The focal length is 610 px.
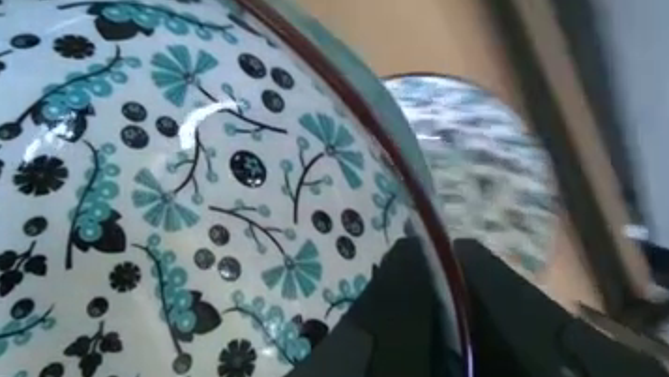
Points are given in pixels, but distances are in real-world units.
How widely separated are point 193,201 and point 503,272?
0.283 ft

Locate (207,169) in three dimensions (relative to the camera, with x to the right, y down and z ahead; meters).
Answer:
(-0.030, -0.005, 0.146)

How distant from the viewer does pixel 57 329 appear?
5.85 inches

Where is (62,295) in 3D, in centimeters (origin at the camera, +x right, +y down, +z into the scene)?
(-6.5, 2.5, 15.0)

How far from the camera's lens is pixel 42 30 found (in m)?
0.128

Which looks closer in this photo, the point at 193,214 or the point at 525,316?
the point at 525,316

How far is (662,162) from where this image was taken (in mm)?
1267

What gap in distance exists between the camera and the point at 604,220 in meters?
0.389

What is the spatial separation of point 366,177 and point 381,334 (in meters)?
0.063

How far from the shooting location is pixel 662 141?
1.267 meters

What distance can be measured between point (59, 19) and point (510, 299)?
0.106m

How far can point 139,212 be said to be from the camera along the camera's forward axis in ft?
0.496

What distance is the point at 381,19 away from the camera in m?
0.363

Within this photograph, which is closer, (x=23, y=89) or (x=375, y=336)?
(x=375, y=336)

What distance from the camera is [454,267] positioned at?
3.42 inches

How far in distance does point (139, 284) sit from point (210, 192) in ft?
0.098

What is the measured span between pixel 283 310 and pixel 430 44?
0.863 ft

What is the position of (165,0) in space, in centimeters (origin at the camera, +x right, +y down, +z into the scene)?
(-3.4, -3.8, 12.2)

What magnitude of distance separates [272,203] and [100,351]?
5.5 centimetres

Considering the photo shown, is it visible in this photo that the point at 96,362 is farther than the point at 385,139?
Yes

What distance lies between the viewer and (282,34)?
0.085 meters
